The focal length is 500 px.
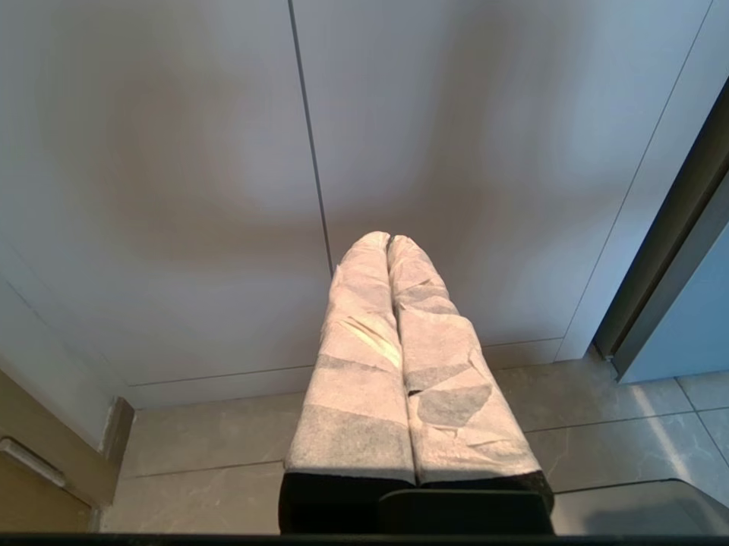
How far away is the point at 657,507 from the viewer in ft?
2.27

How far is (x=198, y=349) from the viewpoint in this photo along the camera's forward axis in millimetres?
910

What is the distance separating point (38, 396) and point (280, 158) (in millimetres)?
505

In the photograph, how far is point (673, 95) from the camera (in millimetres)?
661

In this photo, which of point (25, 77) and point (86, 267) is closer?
point (25, 77)

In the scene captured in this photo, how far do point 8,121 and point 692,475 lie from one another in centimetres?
124.8

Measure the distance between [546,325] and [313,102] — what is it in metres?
0.69

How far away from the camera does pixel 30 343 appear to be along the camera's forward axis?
71.7 cm

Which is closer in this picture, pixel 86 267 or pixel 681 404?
pixel 86 267

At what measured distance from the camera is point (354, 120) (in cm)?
61.3

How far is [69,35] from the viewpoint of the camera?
0.48 m

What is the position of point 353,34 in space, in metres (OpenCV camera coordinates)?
(-0.014, -0.256, 0.536)

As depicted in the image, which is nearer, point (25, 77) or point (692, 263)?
point (25, 77)

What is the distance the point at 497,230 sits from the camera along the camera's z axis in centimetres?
80.0

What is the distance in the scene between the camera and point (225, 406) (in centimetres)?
106.6

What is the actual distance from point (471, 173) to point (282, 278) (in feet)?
1.10

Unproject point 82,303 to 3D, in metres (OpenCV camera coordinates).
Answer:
(-0.443, 0.048, 0.760)
